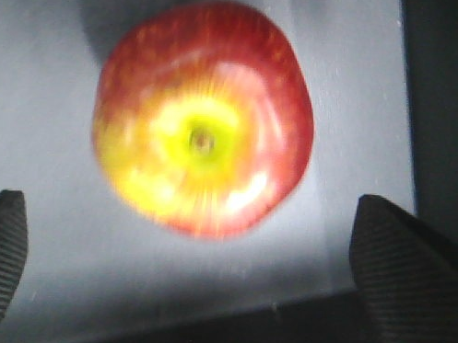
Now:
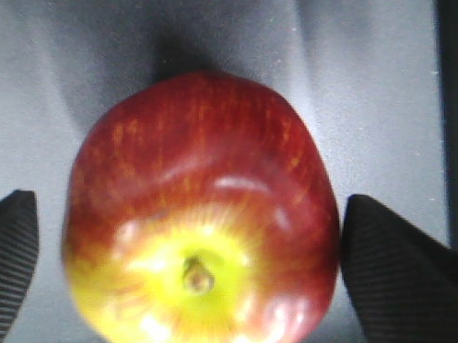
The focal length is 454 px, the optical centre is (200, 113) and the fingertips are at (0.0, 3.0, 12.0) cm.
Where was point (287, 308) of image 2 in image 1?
[269, 167]
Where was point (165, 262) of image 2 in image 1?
[178, 126]
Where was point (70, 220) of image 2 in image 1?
[103, 100]
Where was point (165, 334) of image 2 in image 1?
[176, 183]
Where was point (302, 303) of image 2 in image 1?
[282, 164]
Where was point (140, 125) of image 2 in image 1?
[159, 26]
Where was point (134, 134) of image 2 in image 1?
[154, 32]
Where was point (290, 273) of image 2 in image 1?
[273, 139]
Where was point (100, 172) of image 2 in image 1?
[128, 59]
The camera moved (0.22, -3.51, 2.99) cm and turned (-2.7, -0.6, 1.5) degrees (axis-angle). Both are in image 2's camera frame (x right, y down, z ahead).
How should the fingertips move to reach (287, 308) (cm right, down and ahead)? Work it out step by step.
In image 1: (269, 167)
Lens distortion: small
Corrected for the turn = (269, 167) rotated by (2.7, 0.6, -1.5) degrees = (275, 144)
Disparity in y = 144 - 308 = -164 px
Pixels from centre = 144 - 113 = 31 px
Depth = (focal length * move down - pixels from centre * move ahead) / disparity = (454 * (-3.51) - 31 * 2.99) / (-164) = (-1593.54 - 92.69) / (-164) = -1686.23 / (-164) = 10.3 cm
Right of the camera = (x - centre x) * depth / focal length = (287 - 200) * 10.3 / 454 = 2.0 cm
Down from the camera = (y - centre y) * depth / focal length = (308 - 113) * 10.3 / 454 = 4.4 cm
Offset = (right, down, depth) - fingertips = (2.0, 4.4, 10.3) - (0.0, 3.0, 12.0) = (2.0, 1.4, -1.7) cm
Between the fingers? yes
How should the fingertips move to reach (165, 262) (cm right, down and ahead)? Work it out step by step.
In image 1: (178, 126)
Lens distortion: small
Corrected for the turn = (178, 126) rotated by (2.7, 0.6, -1.5) degrees = (183, 105)
Disparity in y = 105 - 262 = -157 px
Pixels from centre = 105 - 113 = -8 px
Depth = (focal length * move down - pixels from centre * move ahead) / disparity = (454 * (-3.51) - (-8) * 2.99) / (-157) = (-1593.54 - (-23.92)) / (-157) = -1569.62 / (-157) = 10.0 cm
Right of the camera = (x - centre x) * depth / focal length = (165 - 200) * 10.0 / 454 = -0.8 cm
Down from the camera = (y - centre y) * depth / focal length = (262 - 113) * 10.0 / 454 = 3.3 cm
Offset = (right, down, depth) - fingertips = (-0.8, 3.3, 10.0) - (0.0, 3.0, 12.0) = (-0.8, 0.3, -2.0) cm
Between the fingers? yes
